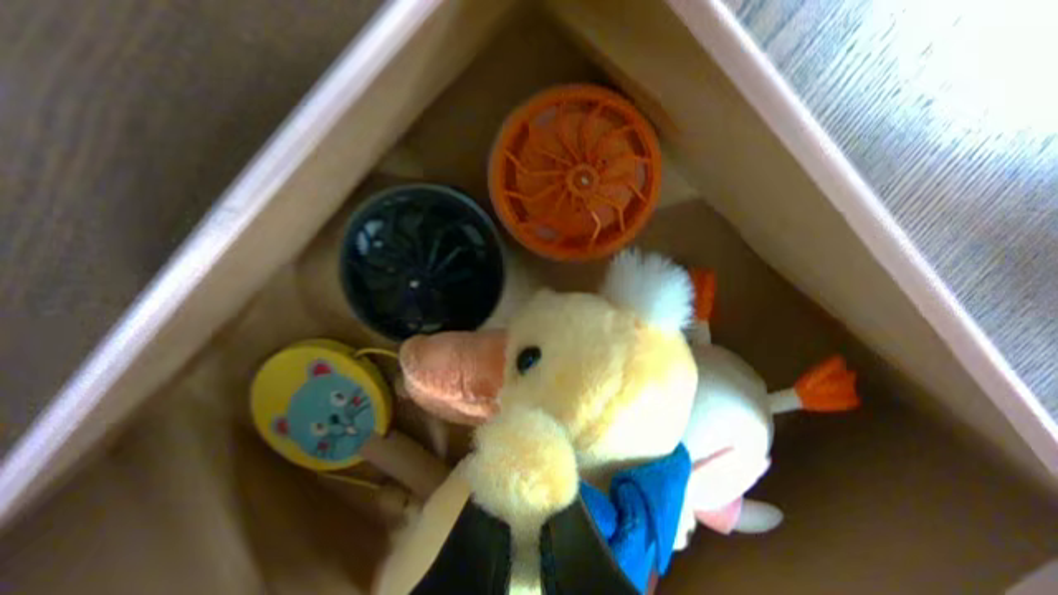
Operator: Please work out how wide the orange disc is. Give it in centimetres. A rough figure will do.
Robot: The true width of the orange disc is 5 centimeters.
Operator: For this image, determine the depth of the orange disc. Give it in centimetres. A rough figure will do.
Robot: From the lens, the orange disc is about 16 centimeters away.
